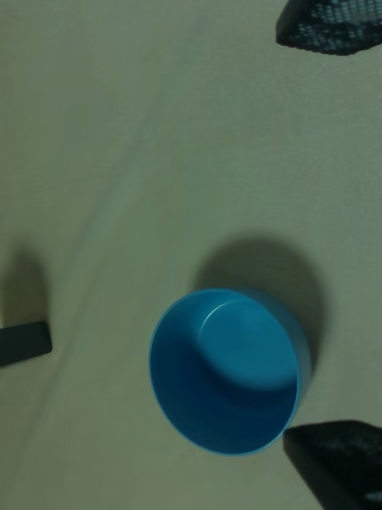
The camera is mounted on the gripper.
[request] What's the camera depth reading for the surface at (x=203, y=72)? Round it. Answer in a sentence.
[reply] By my estimate, the surface at (x=203, y=72) is 37 centimeters from the camera.
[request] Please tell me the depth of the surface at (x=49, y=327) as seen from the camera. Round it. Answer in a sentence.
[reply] Along the camera's viewing axis, the surface at (x=49, y=327) is 47 centimeters out.
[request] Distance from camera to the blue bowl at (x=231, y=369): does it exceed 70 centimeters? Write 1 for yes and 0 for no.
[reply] 0
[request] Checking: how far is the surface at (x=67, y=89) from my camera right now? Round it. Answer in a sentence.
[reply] The camera sees the surface at (x=67, y=89) at a depth of 45 centimeters.
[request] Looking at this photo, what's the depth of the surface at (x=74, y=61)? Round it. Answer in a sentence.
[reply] The surface at (x=74, y=61) appears at a camera distance of 44 centimeters.
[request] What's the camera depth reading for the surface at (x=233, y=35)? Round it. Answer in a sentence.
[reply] From where the picture was taken, the surface at (x=233, y=35) is about 35 centimeters away.
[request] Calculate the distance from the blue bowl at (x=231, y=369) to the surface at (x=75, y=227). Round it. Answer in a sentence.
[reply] The blue bowl at (x=231, y=369) and the surface at (x=75, y=227) are 23 centimeters apart.
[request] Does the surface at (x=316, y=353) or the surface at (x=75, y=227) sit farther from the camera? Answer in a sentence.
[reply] Between the surface at (x=316, y=353) and the surface at (x=75, y=227), the object deeper in the scene is the surface at (x=75, y=227).
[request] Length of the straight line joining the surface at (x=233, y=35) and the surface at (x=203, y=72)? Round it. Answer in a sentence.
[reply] Measured point to point, the surface at (x=233, y=35) and the surface at (x=203, y=72) are 4 centimeters apart.
